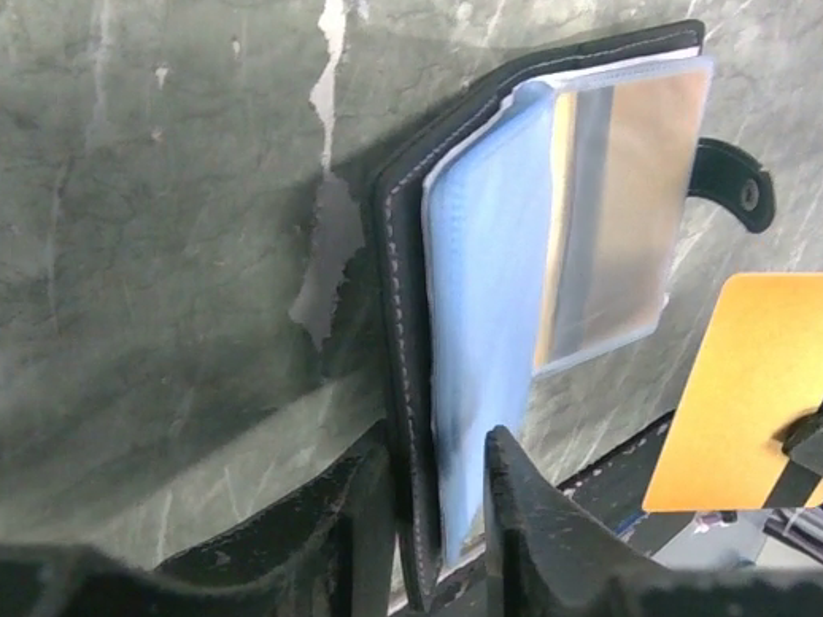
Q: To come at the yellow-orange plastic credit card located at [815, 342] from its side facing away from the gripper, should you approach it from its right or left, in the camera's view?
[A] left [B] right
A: B
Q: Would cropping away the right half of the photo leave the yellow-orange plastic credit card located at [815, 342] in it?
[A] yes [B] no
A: B
